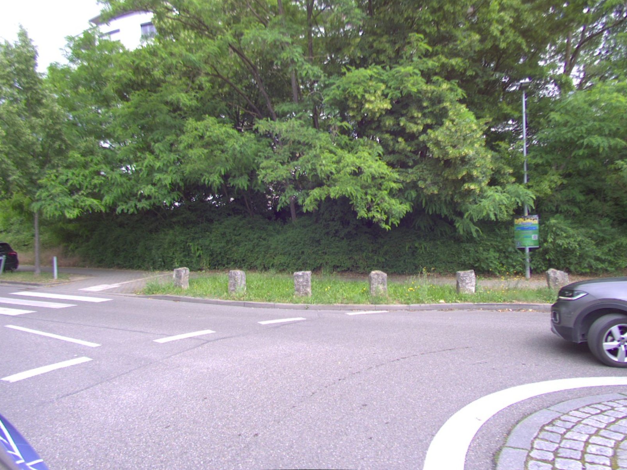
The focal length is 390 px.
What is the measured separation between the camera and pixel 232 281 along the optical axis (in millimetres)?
11931

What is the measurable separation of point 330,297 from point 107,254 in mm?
12308

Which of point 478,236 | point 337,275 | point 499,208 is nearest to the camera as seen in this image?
point 499,208

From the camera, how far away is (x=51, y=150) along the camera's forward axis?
14.1 m

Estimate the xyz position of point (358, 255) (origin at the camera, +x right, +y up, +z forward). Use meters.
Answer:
(1.57, -0.70, 13.63)

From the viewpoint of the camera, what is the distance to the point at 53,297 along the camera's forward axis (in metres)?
11.2

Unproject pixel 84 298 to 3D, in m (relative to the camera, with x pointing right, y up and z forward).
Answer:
(-6.41, -1.73, 10.95)

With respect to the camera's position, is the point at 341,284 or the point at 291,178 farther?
the point at 291,178

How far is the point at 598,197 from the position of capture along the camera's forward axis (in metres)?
15.7

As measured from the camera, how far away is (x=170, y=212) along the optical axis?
17.1 meters

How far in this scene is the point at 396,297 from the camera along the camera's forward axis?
9.54m

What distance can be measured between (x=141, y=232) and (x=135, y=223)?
961 millimetres

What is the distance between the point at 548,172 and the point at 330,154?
7.70 metres

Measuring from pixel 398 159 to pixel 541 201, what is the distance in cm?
542

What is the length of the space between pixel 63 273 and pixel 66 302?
283 inches

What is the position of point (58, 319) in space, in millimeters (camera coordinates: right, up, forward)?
(-5160, -1658, 7905)

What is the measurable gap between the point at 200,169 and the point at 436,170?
23.4 feet

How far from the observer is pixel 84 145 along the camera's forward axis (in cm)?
1401

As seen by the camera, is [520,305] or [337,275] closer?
[520,305]

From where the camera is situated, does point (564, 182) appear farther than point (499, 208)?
Yes

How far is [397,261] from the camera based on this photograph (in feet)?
43.7

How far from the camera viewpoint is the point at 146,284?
1305 centimetres

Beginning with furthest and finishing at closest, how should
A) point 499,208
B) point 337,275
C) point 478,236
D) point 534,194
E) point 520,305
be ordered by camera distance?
point 337,275 > point 478,236 > point 534,194 > point 499,208 > point 520,305
